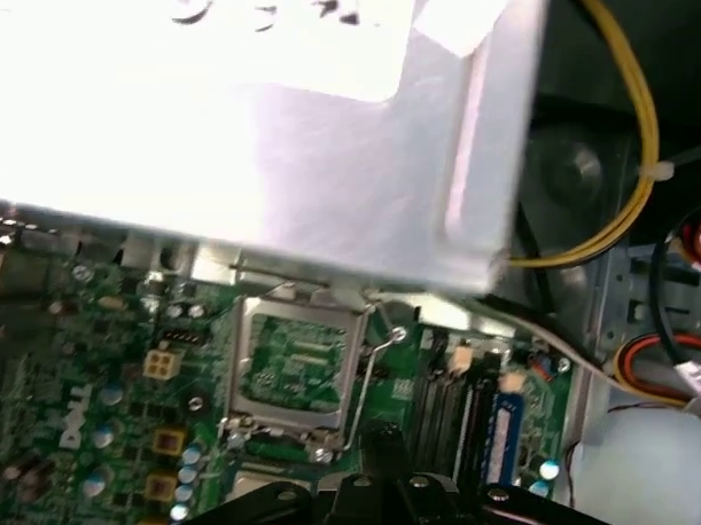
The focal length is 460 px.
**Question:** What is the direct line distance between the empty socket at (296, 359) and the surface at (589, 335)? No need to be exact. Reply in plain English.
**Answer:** The distance is about 13 centimetres.

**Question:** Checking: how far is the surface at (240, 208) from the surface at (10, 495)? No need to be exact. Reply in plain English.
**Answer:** I'd say 21 centimetres.

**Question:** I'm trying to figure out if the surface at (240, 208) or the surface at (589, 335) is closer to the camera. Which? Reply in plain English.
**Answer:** The nearer one is the surface at (240, 208).

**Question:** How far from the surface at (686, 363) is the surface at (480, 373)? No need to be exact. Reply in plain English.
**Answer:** Straight line: 7 centimetres.

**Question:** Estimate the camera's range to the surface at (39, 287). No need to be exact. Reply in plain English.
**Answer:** I'd estimate 18 centimetres.

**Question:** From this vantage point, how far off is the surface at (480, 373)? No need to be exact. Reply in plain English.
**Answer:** It's about 18 centimetres away.

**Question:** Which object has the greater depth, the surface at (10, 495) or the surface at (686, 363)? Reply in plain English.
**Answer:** The surface at (10, 495) sits farther back.

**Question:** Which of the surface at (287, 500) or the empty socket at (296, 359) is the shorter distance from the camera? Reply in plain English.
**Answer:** The closer one is the surface at (287, 500).

